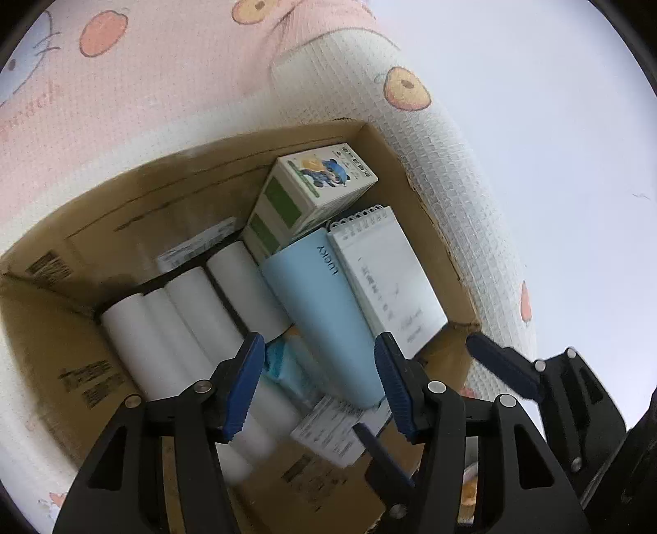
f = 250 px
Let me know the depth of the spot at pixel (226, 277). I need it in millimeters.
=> That's 220 mm.
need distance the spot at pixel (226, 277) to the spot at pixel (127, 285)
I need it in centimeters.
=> I get 9.8 cm.
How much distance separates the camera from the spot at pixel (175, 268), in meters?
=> That's 0.220 m.
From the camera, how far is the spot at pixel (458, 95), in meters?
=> About 0.202 m.
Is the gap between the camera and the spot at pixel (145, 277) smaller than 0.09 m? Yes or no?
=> no
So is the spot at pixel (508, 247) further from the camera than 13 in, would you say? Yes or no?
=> no
